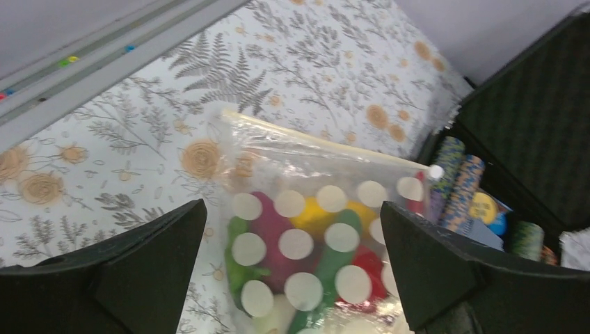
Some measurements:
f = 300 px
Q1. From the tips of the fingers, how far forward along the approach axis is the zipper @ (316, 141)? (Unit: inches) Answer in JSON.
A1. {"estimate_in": 6.3}

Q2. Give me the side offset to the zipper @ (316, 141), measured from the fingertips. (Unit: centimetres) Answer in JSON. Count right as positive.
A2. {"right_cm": 2.5}

